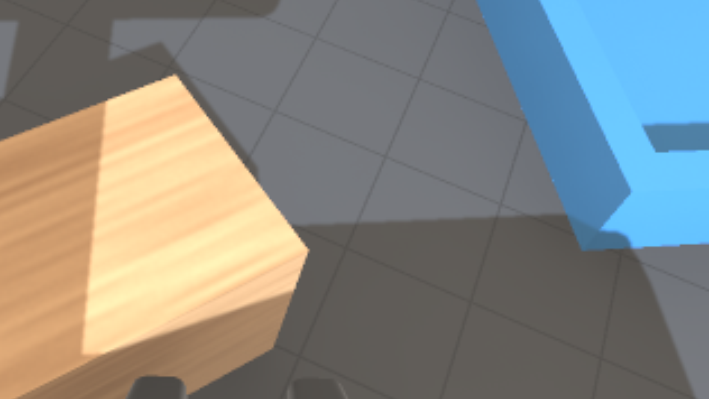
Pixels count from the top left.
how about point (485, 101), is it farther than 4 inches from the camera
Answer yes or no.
yes
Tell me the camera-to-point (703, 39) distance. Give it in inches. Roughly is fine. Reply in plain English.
Close to 7 inches.
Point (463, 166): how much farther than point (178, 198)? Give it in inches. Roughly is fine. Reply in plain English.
Point (463, 166) is 2 inches farther back.
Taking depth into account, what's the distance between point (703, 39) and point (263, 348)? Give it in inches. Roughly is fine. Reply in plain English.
Somewhere around 4 inches.
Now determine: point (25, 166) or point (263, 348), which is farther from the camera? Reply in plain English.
I'd go with point (263, 348).
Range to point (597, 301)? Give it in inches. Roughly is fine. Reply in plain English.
5 inches, roughly.
